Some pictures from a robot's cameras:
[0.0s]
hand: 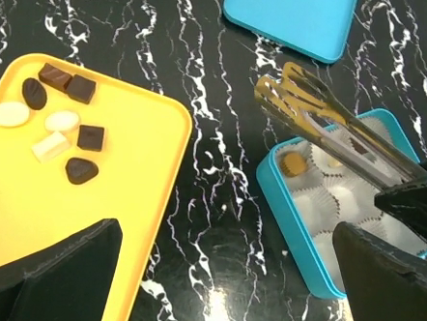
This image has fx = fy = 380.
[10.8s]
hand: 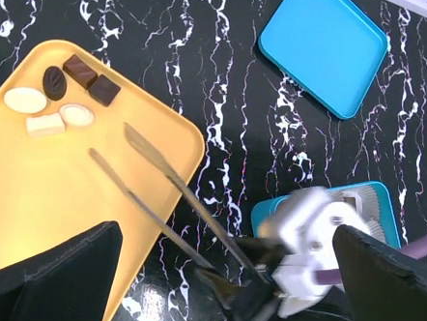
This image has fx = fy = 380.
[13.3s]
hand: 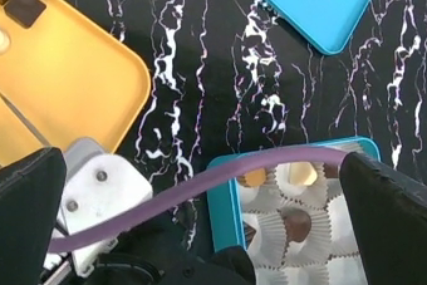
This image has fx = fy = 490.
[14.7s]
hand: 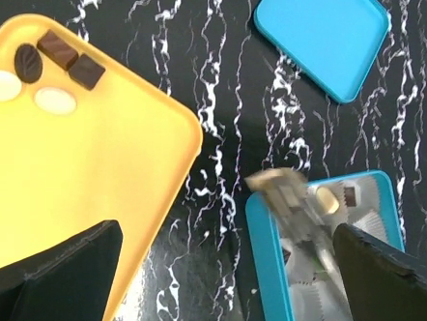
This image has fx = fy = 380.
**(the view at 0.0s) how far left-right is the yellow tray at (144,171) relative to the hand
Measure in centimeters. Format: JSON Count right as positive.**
{"right_cm": -10.1}

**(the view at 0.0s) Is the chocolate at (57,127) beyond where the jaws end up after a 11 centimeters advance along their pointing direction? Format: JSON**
{"estimate": true}

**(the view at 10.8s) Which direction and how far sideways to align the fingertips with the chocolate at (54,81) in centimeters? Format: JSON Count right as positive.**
{"right_cm": -19.2}

